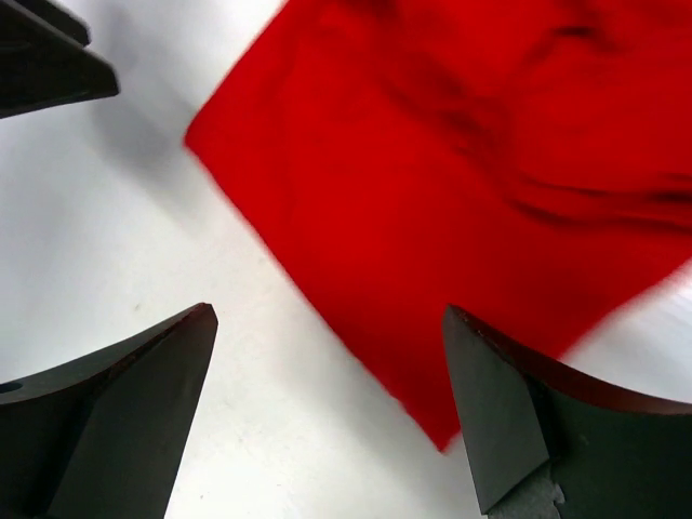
camera depth of the spot at pixel 439,103 (inches) = 7.8
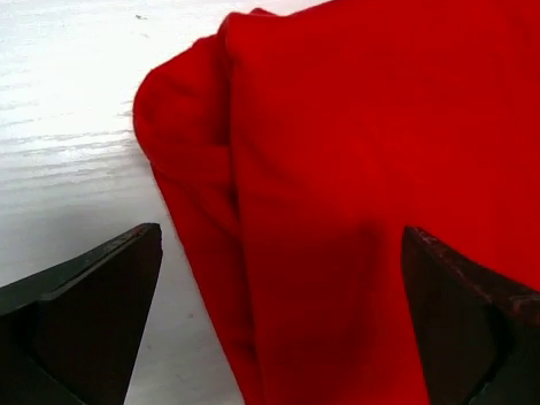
camera depth of the spot at pixel 91,348 (inches) = 4.2
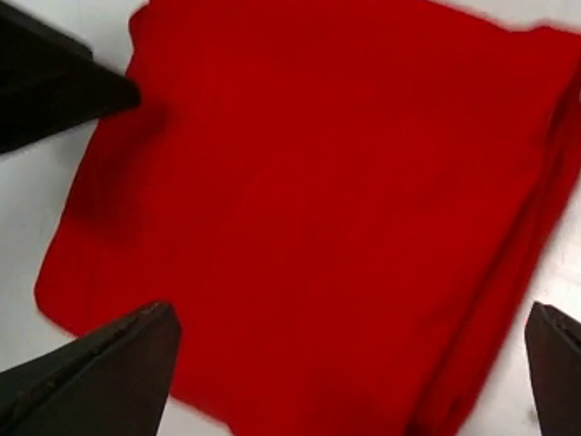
camera depth of the spot at pixel 49,35 (inches) = 11.5
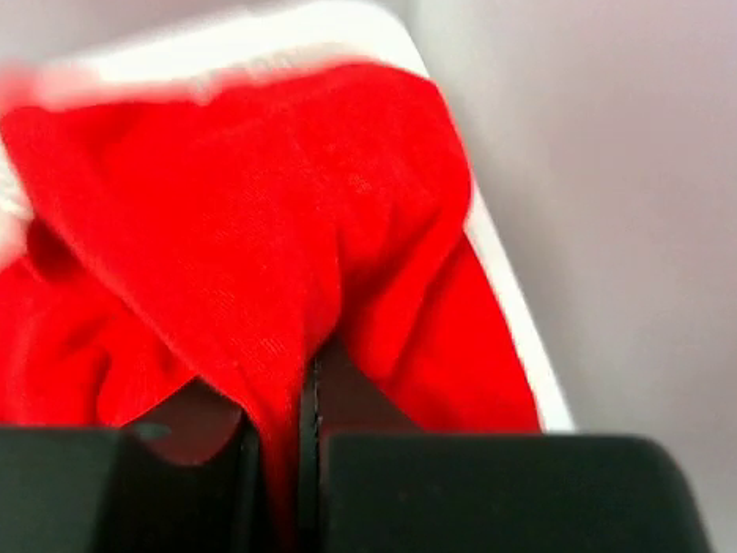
camera depth of the spot at pixel 726,134 (inches) = 6.1
